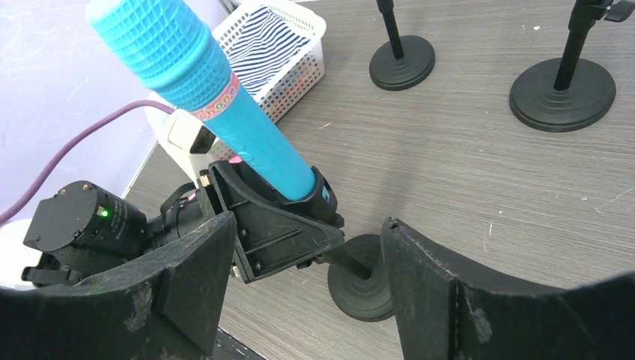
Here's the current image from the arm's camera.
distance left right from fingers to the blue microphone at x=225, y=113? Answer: Left by 4.7 cm
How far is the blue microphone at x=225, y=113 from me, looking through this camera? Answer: 18.2 cm
